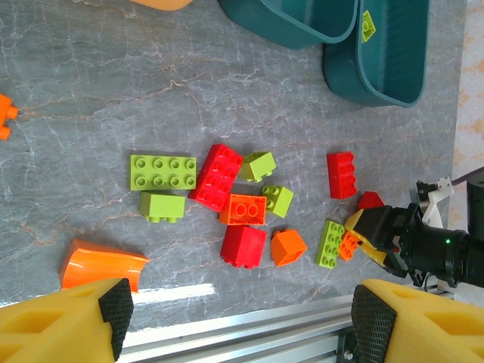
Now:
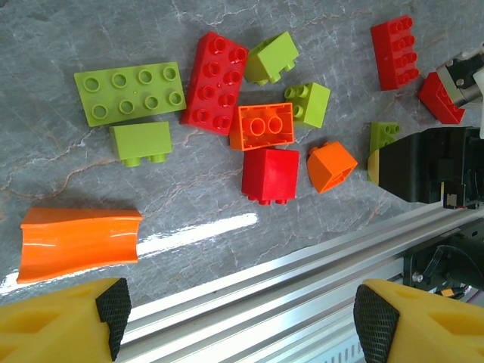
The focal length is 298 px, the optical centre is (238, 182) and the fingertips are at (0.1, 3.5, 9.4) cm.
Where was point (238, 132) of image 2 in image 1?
[227, 211]
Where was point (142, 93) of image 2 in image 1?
[170, 174]
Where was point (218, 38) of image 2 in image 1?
[225, 146]
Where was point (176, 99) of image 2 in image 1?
[191, 182]
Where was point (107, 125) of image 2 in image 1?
[142, 190]
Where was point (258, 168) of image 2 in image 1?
[236, 239]
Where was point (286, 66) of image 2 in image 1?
[266, 173]
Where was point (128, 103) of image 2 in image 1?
[159, 179]
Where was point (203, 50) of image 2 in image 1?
[214, 152]
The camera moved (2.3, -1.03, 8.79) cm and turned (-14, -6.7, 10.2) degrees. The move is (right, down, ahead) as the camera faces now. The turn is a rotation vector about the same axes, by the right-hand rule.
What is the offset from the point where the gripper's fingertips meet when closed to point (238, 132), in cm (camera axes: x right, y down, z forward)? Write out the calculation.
In image 1: (227, 211)
Lens distortion: small
Corrected for the turn = (227, 211) rotated by (14, 6.7, -10.2) degrees = (261, 136)
Shift in x = 261 - 238 = 23 px
Pixels from centre = 261 - 238 = 23 px
Depth = (focal length × move right - pixels from centre × move ahead) / shift = (298 × 2.3 - 23 × 8.79) / 23 = (685.4 - 202.17) / 23 = 483.23 / 23 = 21.0 cm
Right of the camera = (x - centre x) × depth / focal length = (238 - 238) × 21.0 / 298 = 0.0 cm
Down from the camera = (y - centre y) × depth / focal length = (132 - 182) × 21.0 / 298 = -3.5 cm
Offset = (right, down, depth) - fingertips = (0.0, -3.5, 21.0) - (0.1, 3.5, 9.4) = (-0.1, -7.0, 11.6) cm
Between the fingers? no
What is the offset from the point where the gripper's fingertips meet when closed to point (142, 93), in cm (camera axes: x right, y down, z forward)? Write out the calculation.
In image 1: (170, 174)
Lens distortion: small
Corrected for the turn = (170, 174) rotated by (14, 6.7, -10.2) degrees = (197, 110)
Shift in x = 197 - 142 = 55 px
Pixels from centre = 197 - 238 = -41 px
Depth = (focal length × move right - pixels from centre × move ahead) / shift = (298 × 2.3 - (-41) × 8.79) / 55 = (685.4 - (-360.39)) / 55 = 1045.79 / 55 = 19.0 cm
Right of the camera = (x - centre x) × depth / focal length = (142 - 238) × 19.0 / 298 = -6.1 cm
Down from the camera = (y - centre y) × depth / focal length = (93 - 182) × 19.0 / 298 = -5.7 cm
Offset = (right, down, depth) - fingertips = (-6.1, -5.7, 19.0) - (0.1, 3.5, 9.4) = (-6.2, -9.2, 9.6) cm
Between the fingers? no
